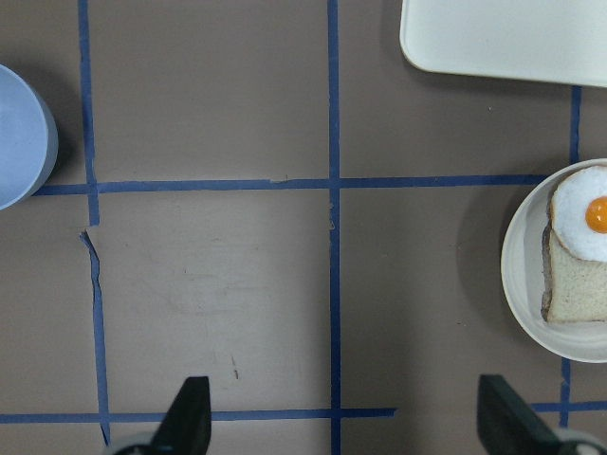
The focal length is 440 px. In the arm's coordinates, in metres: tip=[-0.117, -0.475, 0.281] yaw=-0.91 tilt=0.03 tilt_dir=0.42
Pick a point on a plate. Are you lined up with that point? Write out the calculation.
Plate: pixel (521, 275)
Going straight down, the gripper lands at: (316, 263)
Error right in the picture ~ 0.206 m
Error up in the picture ~ -0.012 m
Picture right, in the arm's axes = (cos(yaw), sin(yaw)) = (cos(-0.91), sin(-0.91)) = (0.614, -0.790)
Picture up, in the arm's axes = (-sin(yaw), cos(yaw)) = (0.790, 0.614)
Move = error right * picture right + error up * picture up = 0.206 * (0.614, -0.790) + (-0.012) * (0.790, 0.614) = (0.117, -0.170) m
New position = tip + move = (-0.117, -0.475) + (0.117, -0.170) = (0.000, -0.645) m
Distance to move = sqrt(0.117**2 + (-0.170)**2) = 0.206 m
Lined up (within 0.02 m)? 0.206 >= 0.02, so no
